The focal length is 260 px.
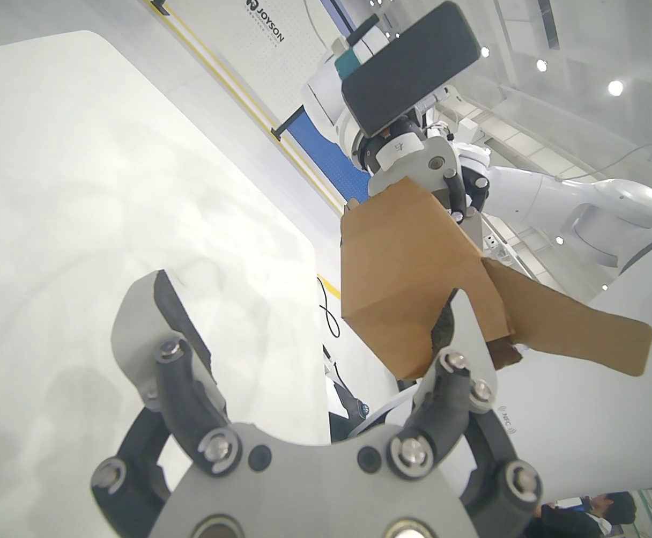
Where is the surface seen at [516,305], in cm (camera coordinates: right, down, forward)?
(9.0, 1.7, 12.1)

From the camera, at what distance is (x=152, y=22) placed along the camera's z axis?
1844mm

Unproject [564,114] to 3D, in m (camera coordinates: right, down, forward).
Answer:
(3.862, -2.505, 4.027)

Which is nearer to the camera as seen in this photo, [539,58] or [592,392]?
[592,392]

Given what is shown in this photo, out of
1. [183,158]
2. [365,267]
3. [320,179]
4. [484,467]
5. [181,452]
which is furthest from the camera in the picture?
[320,179]

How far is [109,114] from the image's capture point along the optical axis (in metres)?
0.32

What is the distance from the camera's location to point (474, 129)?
5.44 meters

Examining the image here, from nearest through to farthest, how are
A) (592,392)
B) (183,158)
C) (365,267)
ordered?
1. (365,267)
2. (592,392)
3. (183,158)

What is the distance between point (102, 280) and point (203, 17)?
10.019ft

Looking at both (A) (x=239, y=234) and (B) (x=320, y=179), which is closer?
(A) (x=239, y=234)

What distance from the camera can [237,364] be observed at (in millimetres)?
311

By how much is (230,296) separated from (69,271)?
18.1 cm

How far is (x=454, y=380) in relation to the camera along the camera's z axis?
0.08m

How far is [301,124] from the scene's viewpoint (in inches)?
111.66

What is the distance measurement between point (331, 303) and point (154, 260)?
1.77 metres

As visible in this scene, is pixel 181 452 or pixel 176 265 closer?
pixel 181 452

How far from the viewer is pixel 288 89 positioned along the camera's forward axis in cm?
256.9

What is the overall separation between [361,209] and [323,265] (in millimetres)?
2022

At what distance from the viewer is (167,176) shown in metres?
0.36

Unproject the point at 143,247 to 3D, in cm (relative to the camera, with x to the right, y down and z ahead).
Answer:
(-20.7, -2.5, 27.9)

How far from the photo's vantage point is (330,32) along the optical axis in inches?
88.68

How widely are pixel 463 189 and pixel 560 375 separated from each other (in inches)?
13.32

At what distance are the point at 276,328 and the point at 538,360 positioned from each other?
408mm
